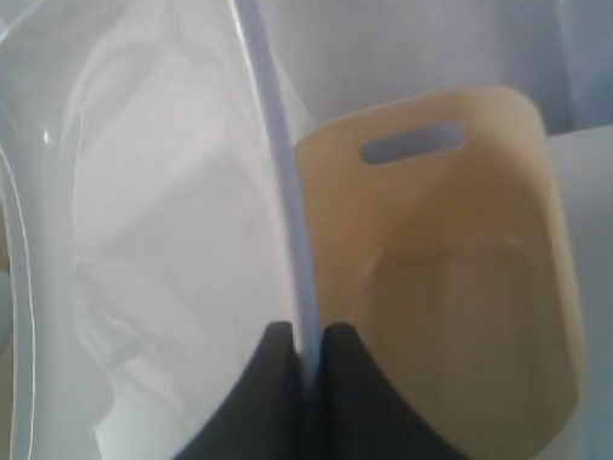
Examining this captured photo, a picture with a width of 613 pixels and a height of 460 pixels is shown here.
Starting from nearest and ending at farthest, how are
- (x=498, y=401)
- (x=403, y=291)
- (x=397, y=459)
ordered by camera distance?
1. (x=397, y=459)
2. (x=498, y=401)
3. (x=403, y=291)

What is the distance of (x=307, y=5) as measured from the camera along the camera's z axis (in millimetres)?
520

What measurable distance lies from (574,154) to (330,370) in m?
0.49

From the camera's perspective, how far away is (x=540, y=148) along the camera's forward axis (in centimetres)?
37.9

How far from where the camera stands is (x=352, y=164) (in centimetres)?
44.3

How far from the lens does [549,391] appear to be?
40.9 centimetres

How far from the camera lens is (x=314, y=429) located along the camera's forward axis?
105 millimetres

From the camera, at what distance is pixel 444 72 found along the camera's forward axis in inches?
21.76

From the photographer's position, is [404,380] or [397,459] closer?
[397,459]

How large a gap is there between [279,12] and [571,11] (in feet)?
0.81

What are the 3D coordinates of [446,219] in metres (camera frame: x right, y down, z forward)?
(0.115, -0.009, 0.497)

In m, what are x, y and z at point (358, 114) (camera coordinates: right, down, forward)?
(0.039, -0.086, 0.442)

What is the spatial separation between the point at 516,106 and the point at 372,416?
34.5 cm

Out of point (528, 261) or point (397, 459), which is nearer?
point (397, 459)

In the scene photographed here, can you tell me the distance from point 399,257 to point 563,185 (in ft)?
0.50

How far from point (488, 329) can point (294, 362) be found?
14.70 inches

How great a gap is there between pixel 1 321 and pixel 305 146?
9.81 inches

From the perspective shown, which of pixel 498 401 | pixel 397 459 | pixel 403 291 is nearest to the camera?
pixel 397 459

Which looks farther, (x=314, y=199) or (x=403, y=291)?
(x=403, y=291)

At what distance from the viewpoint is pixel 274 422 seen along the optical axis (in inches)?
3.26

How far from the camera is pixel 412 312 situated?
0.48 m

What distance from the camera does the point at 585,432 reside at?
1.273ft

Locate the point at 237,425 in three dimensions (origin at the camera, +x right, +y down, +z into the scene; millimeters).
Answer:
(-9, 26, 82)
